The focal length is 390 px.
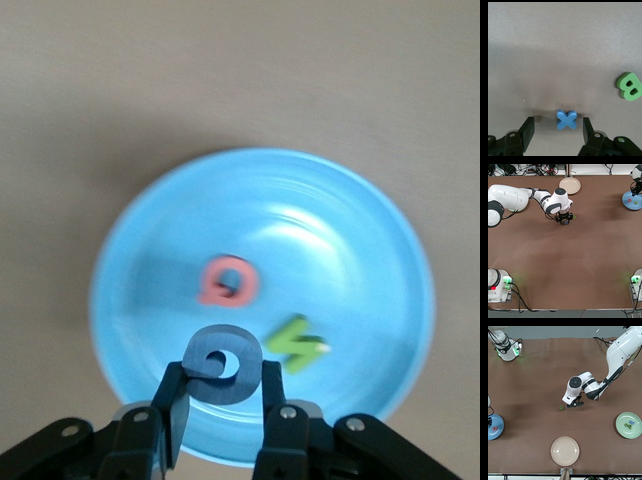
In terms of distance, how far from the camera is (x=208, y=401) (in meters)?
0.149

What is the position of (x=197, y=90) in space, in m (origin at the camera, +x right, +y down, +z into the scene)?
(-0.025, -0.087, 0.224)

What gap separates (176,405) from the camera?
0.132 meters

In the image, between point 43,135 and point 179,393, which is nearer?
point 179,393

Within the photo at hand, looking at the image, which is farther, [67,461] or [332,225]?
[332,225]

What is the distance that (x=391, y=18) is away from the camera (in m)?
0.216

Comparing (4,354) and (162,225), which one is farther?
(4,354)

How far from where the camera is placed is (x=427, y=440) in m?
0.267

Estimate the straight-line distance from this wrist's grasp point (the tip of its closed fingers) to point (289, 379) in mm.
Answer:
99

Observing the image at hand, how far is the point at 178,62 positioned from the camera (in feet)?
0.726

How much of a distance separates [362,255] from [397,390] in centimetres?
8.5

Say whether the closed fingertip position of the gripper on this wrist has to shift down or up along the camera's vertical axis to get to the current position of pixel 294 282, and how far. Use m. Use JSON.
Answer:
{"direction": "up", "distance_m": 0.034}

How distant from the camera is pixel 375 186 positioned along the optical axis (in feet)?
0.767

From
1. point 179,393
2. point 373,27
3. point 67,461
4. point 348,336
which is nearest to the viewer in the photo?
point 67,461

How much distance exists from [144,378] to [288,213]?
0.136m

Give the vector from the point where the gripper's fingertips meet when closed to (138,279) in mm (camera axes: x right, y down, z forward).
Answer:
(-54, -37, 70)

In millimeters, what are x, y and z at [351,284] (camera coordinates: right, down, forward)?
(69, 28, 239)

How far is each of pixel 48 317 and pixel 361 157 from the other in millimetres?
221

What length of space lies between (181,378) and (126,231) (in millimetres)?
102

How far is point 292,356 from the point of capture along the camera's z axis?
0.809ft

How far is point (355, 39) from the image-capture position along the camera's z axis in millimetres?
218

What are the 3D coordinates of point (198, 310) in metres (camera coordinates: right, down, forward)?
(-0.026, 0.044, 0.244)

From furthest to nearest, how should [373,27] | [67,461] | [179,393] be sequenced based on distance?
[373,27]
[179,393]
[67,461]

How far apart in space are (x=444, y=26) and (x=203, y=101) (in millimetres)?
144

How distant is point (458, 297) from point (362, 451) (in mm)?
187

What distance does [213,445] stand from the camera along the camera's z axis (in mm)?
247

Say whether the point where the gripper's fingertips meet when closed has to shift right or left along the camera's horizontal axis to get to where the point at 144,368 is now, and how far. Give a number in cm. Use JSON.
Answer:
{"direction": "left", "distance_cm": 5.3}
